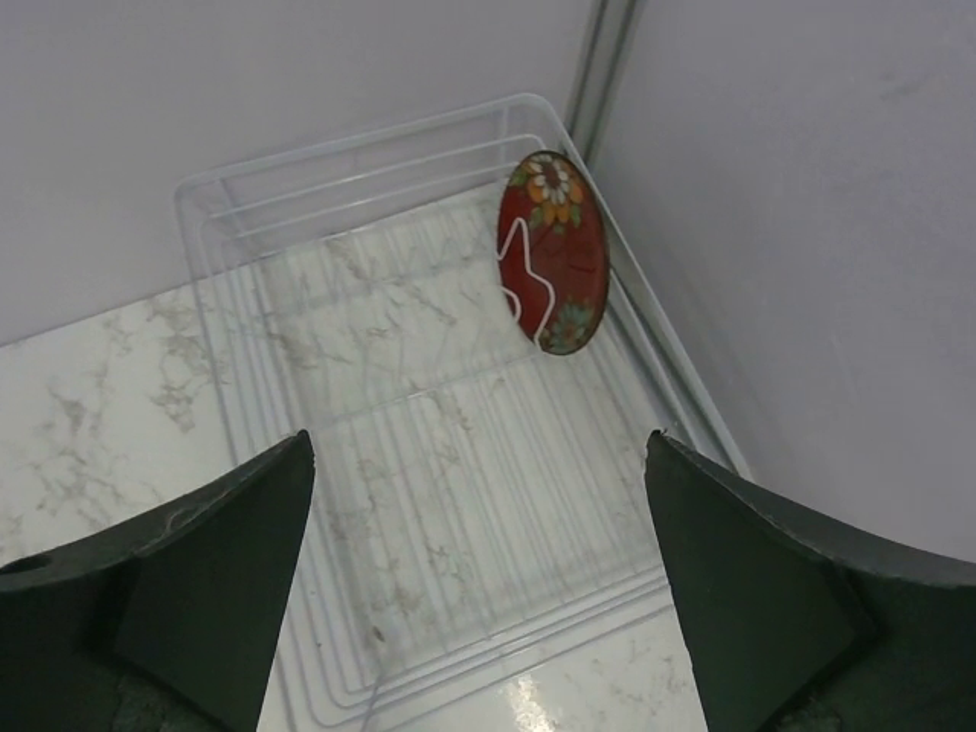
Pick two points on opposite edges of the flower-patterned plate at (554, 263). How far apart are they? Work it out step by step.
Physical size ≈ 15.6 cm
Edges: (552, 151), (552, 353)
Size in the image = 353 - 151 = 202 px
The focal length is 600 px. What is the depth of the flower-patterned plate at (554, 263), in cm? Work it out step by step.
Distance = focal length · physical size / size in the image = 600 · 15.6 / 202 = 46.3 cm
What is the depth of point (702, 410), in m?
0.52
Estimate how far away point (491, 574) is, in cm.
45.5
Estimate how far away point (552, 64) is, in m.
0.50
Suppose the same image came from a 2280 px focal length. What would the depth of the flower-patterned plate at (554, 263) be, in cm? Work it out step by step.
Distance = focal length · physical size / size in the image = 2280 · 15.6 / 202 = 176.1 cm
